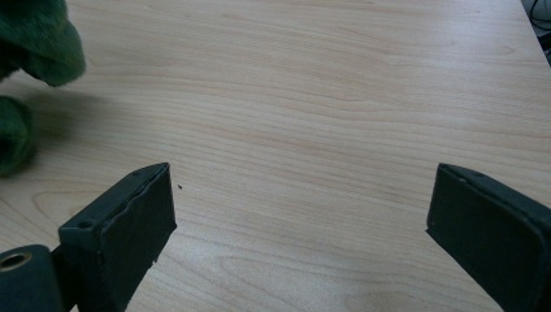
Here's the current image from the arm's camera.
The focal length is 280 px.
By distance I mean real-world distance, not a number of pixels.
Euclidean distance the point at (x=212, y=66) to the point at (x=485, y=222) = 20.6 centimetres
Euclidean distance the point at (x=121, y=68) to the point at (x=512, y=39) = 32.1 centimetres
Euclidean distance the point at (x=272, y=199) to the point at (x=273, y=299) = 4.8 centimetres
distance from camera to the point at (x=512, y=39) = 22.9 centimetres
